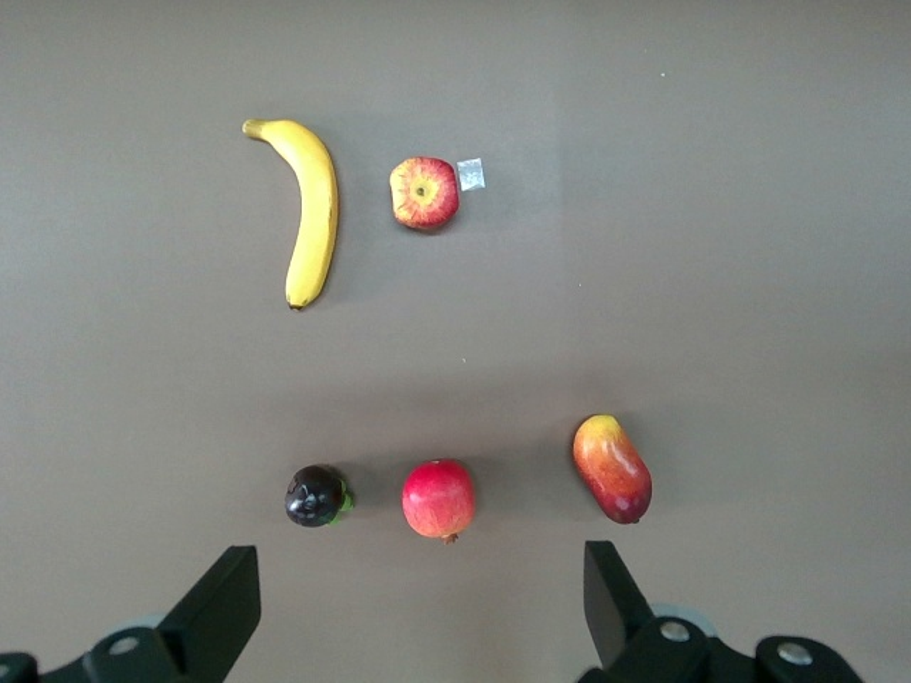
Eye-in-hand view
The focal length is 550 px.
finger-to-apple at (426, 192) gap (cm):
40.2
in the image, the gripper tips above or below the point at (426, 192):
below
